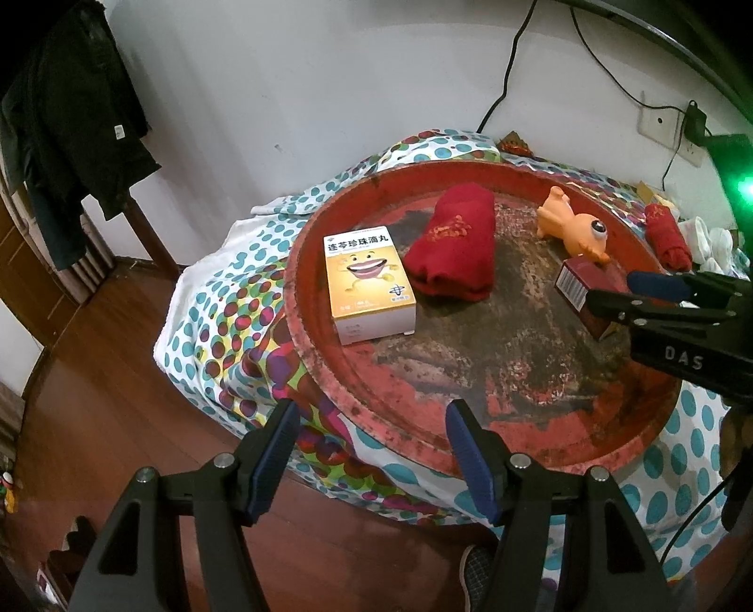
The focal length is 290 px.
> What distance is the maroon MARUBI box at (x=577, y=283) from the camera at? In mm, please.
172 millimeters.
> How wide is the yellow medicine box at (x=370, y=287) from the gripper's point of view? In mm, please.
51 millimeters.
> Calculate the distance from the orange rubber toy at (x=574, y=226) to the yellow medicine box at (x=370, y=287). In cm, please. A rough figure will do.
19 centimeters.
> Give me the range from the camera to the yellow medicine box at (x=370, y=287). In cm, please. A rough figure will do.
18 centimeters.
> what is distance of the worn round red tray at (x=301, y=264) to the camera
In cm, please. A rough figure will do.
20 centimeters.
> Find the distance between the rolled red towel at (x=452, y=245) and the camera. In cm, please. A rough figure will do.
17 centimeters.
